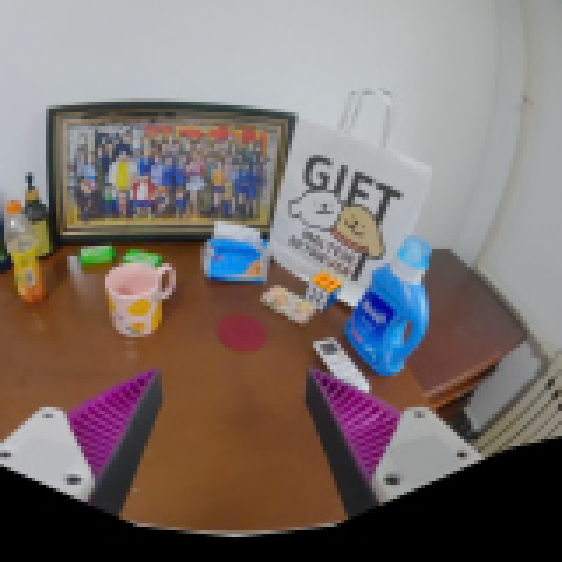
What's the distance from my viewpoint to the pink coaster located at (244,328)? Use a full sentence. The estimated depth of the pink coaster located at (244,328) from the camera is 573 mm.
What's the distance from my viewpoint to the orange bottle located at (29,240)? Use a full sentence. The estimated depth of the orange bottle located at (29,240) from the camera is 408 mm.
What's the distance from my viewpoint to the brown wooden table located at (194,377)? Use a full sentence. The estimated depth of the brown wooden table located at (194,377) from the camera is 459 mm.
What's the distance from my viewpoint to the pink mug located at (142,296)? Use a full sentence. The estimated depth of the pink mug located at (142,296) from the camera is 448 mm.
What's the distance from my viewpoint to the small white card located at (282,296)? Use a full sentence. The estimated depth of the small white card located at (282,296) from the camera is 650 mm.
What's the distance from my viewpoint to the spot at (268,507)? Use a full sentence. The estimated depth of the spot at (268,507) from the camera is 314 mm.
